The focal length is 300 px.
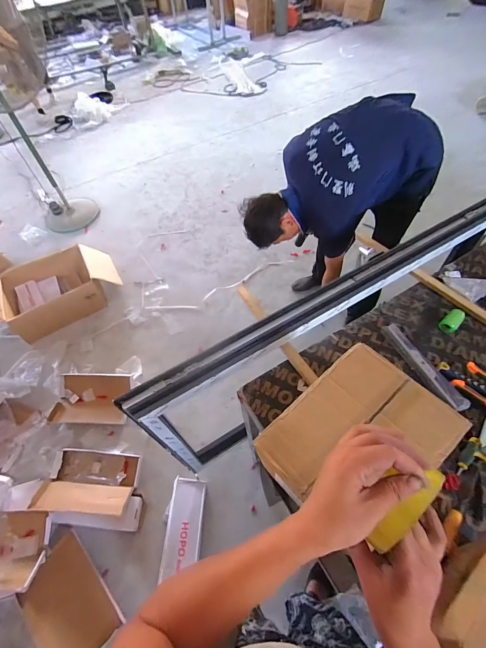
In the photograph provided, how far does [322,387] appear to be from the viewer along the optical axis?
0.566m

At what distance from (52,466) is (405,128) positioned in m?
2.092

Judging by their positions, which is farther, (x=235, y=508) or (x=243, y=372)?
(x=243, y=372)

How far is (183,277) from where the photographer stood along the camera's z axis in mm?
2153

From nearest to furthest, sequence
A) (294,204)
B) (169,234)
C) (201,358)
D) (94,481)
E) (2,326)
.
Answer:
(201,358), (294,204), (94,481), (2,326), (169,234)

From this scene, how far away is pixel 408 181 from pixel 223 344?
43.67 inches

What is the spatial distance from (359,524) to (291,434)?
265mm

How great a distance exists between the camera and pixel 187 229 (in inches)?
101.44

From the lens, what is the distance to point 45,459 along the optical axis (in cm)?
146.6

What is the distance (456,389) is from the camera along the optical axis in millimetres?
708

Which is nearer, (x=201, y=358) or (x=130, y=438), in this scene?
(x=201, y=358)

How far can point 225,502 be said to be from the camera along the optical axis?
1327mm

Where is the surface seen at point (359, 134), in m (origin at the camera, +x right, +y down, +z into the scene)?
(0.434, -0.707, 1.150)

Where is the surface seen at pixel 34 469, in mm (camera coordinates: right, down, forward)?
(-1016, 707, 1453)

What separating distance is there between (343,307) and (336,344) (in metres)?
0.106

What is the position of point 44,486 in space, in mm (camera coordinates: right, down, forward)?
(-929, 759, 1391)

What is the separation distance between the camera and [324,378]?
1.878 ft

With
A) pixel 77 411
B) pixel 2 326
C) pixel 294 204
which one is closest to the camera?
pixel 294 204

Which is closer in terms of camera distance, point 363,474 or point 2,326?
point 363,474

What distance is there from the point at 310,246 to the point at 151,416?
197.4 centimetres

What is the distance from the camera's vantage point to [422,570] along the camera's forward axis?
294 mm

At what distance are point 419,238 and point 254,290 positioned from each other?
133.2 centimetres

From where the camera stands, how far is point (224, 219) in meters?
2.617
